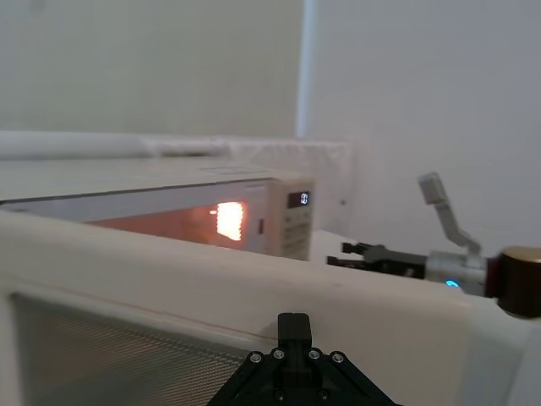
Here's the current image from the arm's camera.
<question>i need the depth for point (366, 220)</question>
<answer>114.2 centimeters</answer>
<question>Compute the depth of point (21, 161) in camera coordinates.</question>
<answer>48.7 centimeters</answer>
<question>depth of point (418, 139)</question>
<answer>99.5 centimeters</answer>
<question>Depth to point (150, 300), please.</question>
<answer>19.3 centimeters</answer>
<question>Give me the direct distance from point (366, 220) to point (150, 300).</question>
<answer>102.4 centimeters</answer>
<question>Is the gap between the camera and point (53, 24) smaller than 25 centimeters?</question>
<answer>No</answer>
